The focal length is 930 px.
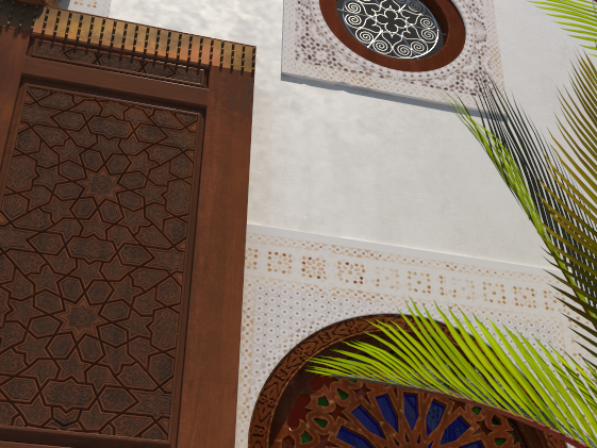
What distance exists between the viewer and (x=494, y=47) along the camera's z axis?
244 centimetres

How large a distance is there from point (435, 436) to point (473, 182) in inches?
25.7

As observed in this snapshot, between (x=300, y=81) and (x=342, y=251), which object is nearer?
(x=342, y=251)

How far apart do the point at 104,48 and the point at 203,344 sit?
0.73 meters

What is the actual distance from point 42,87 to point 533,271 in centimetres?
111

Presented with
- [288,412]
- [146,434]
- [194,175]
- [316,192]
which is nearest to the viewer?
[146,434]

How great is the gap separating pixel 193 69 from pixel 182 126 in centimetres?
16

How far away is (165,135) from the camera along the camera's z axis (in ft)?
6.40

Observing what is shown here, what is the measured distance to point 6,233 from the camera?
1.73 m

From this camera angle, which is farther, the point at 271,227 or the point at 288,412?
the point at 271,227

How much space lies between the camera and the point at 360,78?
2.26 meters

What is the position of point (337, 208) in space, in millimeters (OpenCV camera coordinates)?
(86, -33, 2025)

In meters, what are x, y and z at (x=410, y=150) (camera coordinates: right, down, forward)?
(0.26, -0.17, 2.17)

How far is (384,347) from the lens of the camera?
187cm

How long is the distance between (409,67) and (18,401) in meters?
1.28

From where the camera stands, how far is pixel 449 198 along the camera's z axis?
83.3 inches

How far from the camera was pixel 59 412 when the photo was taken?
1.55 metres

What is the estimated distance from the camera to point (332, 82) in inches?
88.1

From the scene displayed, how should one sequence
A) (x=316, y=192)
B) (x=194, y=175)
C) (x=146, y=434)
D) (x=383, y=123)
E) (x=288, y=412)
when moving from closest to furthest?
(x=146, y=434) < (x=288, y=412) < (x=194, y=175) < (x=316, y=192) < (x=383, y=123)

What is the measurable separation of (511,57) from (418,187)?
0.55 metres

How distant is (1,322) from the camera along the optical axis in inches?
63.8

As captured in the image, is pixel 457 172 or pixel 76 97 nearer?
pixel 76 97

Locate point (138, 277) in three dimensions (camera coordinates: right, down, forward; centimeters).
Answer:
(-30, 10, 174)
